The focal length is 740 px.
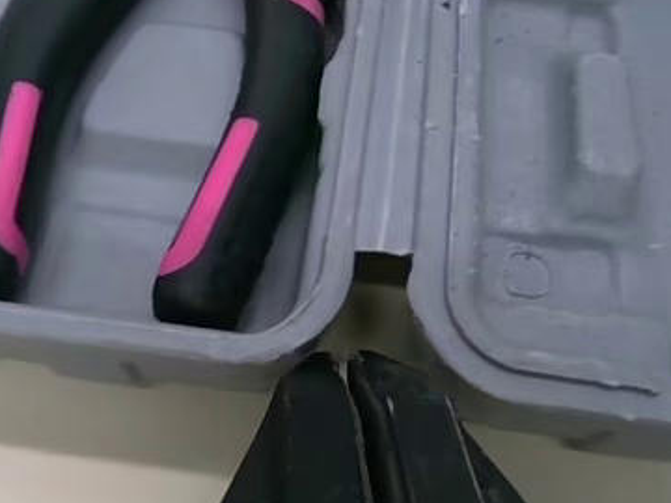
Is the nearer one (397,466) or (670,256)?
(397,466)

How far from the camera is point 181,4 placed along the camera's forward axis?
0.14 meters

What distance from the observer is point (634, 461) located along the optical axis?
0.11 metres

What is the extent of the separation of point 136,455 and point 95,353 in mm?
19

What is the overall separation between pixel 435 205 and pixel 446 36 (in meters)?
0.03

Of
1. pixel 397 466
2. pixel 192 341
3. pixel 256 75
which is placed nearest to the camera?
pixel 397 466

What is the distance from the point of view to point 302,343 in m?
0.09

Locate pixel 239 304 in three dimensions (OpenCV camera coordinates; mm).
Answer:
(-13, 7, 100)

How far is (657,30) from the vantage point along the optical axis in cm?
13.7

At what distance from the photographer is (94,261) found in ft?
0.36

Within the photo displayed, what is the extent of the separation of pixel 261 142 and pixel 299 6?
0.03 metres

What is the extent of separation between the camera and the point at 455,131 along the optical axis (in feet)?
0.36

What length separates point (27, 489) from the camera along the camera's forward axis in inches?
3.88

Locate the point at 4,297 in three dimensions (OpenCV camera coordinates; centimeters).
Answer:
(-4.7, 0.6, 10.2)

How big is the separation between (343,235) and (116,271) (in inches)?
1.45

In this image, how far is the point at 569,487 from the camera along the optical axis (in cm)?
10.3

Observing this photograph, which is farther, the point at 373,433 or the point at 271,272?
the point at 271,272

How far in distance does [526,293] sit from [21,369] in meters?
0.07

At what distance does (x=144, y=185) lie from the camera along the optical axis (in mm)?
118

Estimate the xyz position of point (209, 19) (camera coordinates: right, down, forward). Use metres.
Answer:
(-0.023, -0.042, 0.136)

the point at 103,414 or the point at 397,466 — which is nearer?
the point at 397,466

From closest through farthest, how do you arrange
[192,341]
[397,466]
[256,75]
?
[397,466] → [192,341] → [256,75]
